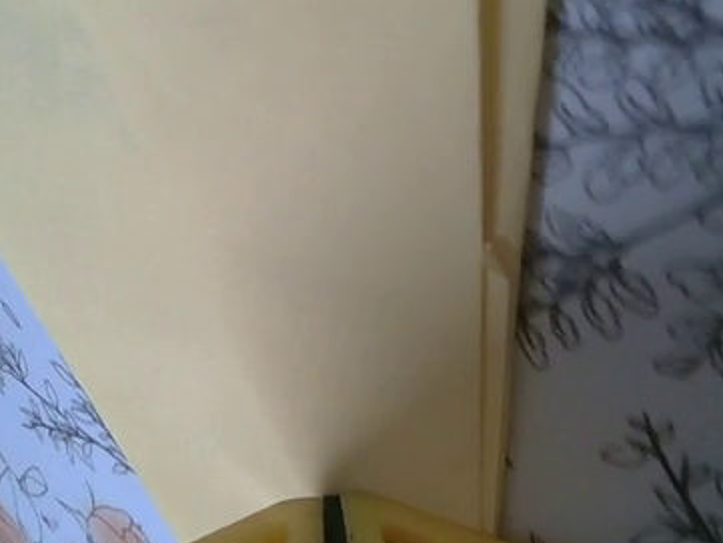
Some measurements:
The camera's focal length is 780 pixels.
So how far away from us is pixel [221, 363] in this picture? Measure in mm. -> Depth: 95 mm.
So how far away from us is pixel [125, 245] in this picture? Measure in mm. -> Depth: 99 mm.
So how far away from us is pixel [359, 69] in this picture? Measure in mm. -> Depth: 68 mm.
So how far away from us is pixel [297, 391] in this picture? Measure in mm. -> Depth: 89 mm.
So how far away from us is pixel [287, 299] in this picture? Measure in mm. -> Depth: 84 mm.
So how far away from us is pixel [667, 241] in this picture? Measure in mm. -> Depth: 60 mm.
